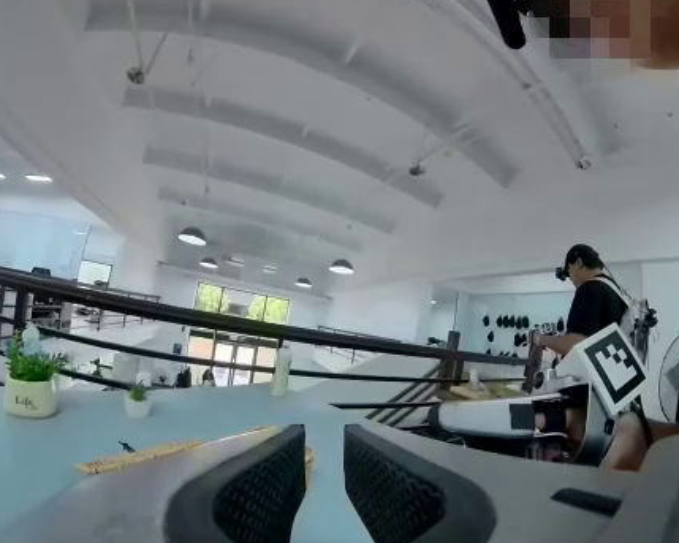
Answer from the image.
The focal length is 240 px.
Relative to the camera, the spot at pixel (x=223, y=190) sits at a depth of 4742 mm.
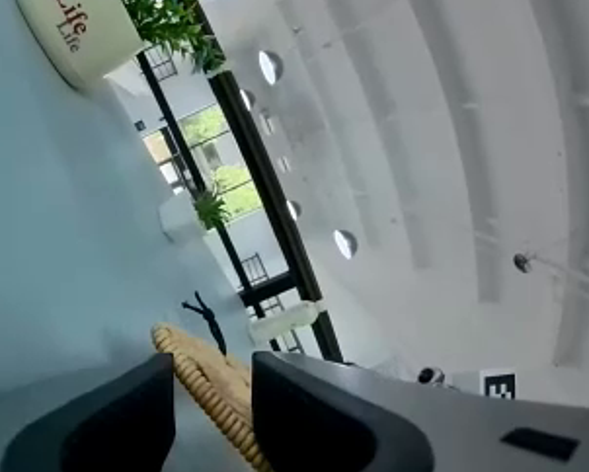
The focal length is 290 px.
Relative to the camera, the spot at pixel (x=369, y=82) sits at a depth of 4334 mm.
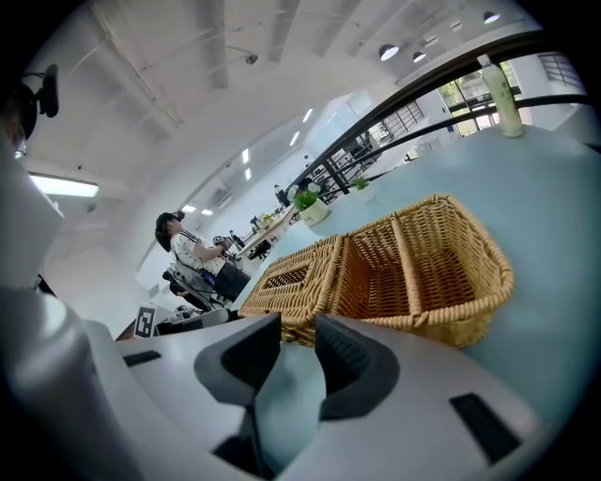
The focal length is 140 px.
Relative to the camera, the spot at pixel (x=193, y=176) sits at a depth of 2022 mm.
